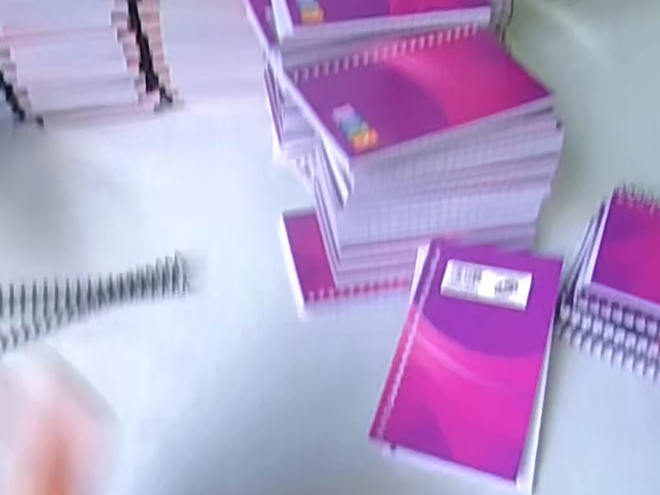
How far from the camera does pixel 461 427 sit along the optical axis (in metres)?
0.34

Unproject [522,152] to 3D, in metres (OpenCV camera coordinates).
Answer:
(0.112, -0.056, 0.370)

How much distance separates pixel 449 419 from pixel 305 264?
13.3 cm

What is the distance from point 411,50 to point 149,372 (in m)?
0.24

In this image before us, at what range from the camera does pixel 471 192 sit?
0.38 m

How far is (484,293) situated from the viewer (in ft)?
1.22

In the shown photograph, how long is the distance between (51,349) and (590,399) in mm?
317

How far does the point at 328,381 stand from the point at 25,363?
17.4 centimetres

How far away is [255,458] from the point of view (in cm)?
34.2

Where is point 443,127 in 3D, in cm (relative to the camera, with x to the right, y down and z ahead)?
(5.9, -6.3, 33.1)

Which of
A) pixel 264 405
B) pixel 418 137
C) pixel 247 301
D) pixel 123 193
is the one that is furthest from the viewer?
pixel 123 193

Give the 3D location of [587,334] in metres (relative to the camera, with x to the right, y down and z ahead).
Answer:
(0.151, 0.051, 0.370)

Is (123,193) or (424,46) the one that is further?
(123,193)

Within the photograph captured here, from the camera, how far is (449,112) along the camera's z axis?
335mm

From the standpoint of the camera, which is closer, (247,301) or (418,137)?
(418,137)

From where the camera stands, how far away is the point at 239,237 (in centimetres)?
43.1

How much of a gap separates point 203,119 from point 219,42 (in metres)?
0.06

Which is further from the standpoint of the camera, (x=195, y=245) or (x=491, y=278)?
(x=195, y=245)

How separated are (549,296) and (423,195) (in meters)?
0.09

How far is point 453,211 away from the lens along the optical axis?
0.39m

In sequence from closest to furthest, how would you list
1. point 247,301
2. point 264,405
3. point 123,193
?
point 264,405
point 247,301
point 123,193

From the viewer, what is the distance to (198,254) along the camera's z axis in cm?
42.5

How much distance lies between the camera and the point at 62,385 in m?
0.36
